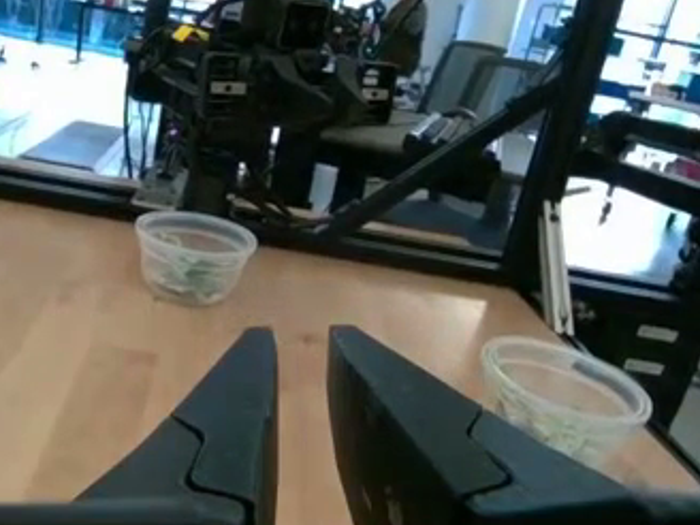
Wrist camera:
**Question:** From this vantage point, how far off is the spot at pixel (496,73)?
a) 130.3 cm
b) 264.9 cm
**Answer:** b) 264.9 cm

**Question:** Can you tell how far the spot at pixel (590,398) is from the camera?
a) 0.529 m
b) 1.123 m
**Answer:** a) 0.529 m

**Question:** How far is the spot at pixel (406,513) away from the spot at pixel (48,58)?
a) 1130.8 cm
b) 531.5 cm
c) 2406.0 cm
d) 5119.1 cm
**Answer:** b) 531.5 cm

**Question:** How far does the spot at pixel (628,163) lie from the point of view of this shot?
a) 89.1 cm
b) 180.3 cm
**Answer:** a) 89.1 cm

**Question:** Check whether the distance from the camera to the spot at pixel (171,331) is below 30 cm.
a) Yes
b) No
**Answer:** b) No

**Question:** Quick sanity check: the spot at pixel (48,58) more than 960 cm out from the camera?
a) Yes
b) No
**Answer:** b) No

